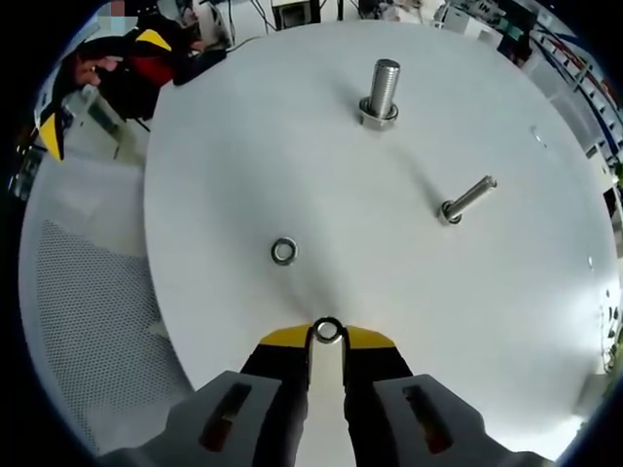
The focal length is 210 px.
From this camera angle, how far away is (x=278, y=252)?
140mm

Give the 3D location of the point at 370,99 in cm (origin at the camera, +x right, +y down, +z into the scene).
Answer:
(4.3, -11.4, 13.9)

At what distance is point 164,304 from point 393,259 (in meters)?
0.189

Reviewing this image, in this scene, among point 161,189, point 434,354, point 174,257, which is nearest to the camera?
point 434,354

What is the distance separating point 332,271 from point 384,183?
78 mm

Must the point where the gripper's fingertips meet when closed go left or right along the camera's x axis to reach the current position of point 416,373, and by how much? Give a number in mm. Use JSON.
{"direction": "right", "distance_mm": 65}

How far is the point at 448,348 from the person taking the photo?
0.114 m

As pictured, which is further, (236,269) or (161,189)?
(161,189)

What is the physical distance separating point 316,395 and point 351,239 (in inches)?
4.47

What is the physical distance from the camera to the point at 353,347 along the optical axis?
0.080m

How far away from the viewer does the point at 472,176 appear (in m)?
0.148

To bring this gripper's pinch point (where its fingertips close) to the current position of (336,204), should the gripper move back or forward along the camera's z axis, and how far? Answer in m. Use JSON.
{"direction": "forward", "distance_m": 0.021}

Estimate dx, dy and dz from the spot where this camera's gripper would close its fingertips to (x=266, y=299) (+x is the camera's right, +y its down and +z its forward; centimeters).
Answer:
(-3.9, -2.0, 0.7)

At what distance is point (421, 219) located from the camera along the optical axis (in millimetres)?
140

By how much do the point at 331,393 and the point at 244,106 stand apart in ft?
0.911

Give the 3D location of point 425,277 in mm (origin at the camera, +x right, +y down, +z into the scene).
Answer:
(75, 28, 129)

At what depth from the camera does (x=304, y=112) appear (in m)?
0.175

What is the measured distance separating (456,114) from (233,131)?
25.0 centimetres

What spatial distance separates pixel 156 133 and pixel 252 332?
28.6cm

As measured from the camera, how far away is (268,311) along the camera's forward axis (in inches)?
5.12

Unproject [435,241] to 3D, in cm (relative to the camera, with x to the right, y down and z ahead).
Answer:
(8.6, 0.3, 13.5)

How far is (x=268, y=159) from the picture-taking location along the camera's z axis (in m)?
0.161

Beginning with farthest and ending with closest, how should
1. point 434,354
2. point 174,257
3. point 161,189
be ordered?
point 161,189 > point 174,257 > point 434,354

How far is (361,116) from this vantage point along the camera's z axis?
0.159m

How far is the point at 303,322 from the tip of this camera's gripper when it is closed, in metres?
0.016

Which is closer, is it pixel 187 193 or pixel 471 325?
pixel 471 325
